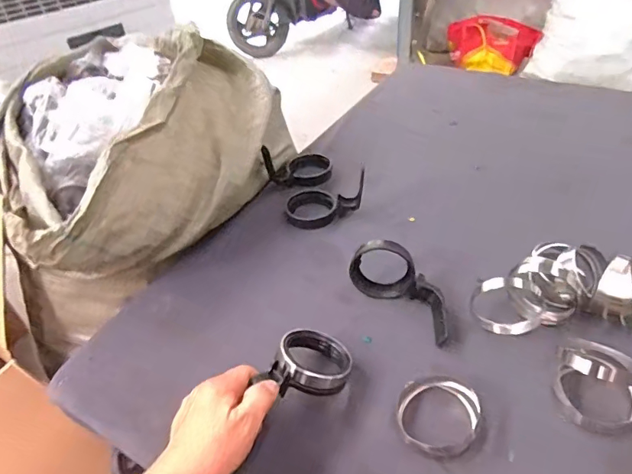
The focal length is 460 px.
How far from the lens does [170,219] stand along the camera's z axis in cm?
54.2

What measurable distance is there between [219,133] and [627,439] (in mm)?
545

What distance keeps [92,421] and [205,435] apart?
0.186 m

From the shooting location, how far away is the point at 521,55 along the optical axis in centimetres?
207.4

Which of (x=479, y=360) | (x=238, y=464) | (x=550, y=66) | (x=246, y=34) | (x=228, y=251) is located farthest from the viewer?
(x=246, y=34)

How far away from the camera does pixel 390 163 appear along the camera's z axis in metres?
0.740

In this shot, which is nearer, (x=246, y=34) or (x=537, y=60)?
(x=537, y=60)

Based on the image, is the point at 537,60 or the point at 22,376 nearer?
the point at 22,376

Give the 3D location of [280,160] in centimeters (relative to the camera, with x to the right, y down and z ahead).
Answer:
(-5.5, -12.1, 73.1)

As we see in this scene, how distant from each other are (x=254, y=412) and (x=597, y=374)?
0.976ft

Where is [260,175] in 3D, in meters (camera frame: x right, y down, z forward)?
(-0.081, -0.090, 0.672)

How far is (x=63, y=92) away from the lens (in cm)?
69.1

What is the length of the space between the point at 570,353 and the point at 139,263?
47.7 centimetres

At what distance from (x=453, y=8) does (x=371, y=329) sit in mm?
2261

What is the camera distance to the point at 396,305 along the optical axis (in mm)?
517

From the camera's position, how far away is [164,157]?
53.3 cm

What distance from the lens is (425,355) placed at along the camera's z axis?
0.457 meters

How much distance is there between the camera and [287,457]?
1.274 feet

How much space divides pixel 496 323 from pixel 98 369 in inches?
16.45

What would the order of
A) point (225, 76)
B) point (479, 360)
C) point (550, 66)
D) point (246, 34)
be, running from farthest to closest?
point (246, 34)
point (550, 66)
point (225, 76)
point (479, 360)

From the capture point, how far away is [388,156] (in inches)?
30.06

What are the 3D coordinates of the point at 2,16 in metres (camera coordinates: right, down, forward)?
(-0.733, -0.517, 1.106)

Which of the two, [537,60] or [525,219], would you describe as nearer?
[525,219]
